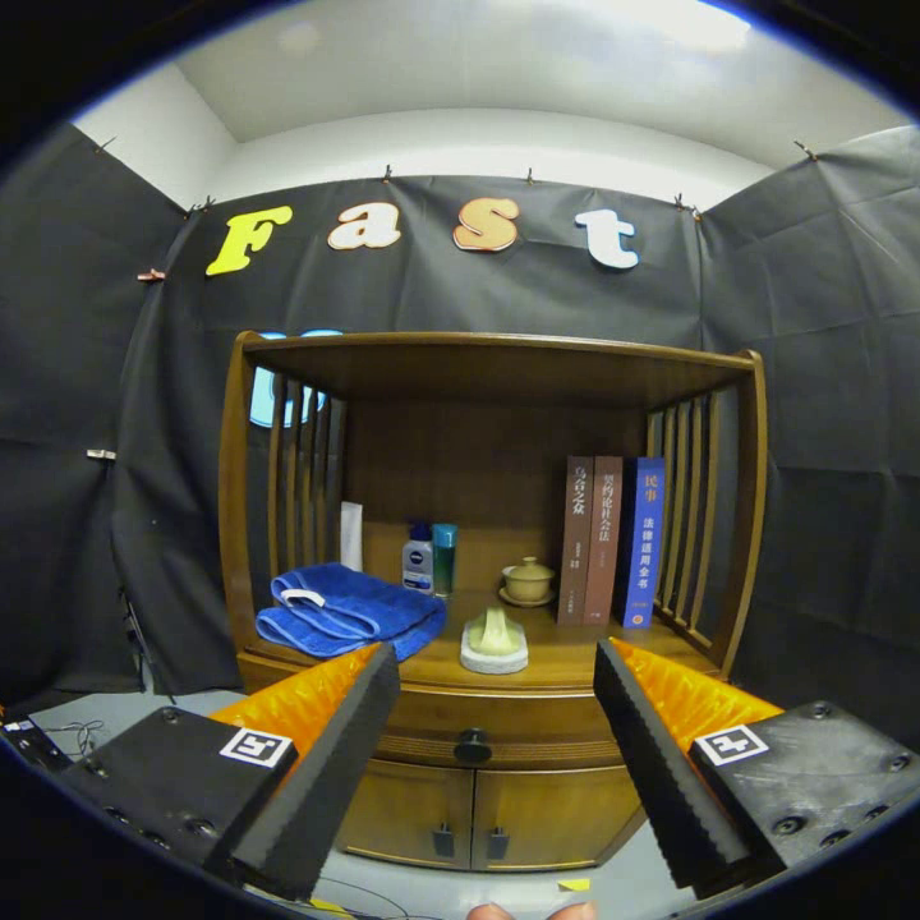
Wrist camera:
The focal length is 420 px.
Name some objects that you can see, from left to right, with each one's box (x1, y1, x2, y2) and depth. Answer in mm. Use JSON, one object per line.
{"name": "yellow letter", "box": [206, 206, 293, 276], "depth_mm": 1015}
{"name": "wooden cabinet", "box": [217, 332, 767, 870], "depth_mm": 727}
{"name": "blue towel", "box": [256, 564, 446, 661], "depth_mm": 436}
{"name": "yellow letter", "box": [327, 202, 401, 250], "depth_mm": 1056}
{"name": "teal tube", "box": [432, 524, 457, 598], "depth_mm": 634}
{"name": "yellow letter", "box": [452, 198, 520, 252], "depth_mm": 1087}
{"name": "white brush", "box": [460, 607, 529, 675], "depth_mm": 414}
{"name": "brown book", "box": [556, 456, 594, 625], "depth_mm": 561}
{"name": "white letter", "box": [575, 210, 639, 270], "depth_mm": 1118}
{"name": "brown book", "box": [581, 456, 626, 625], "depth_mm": 558}
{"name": "blue book", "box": [620, 457, 664, 629], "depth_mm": 540}

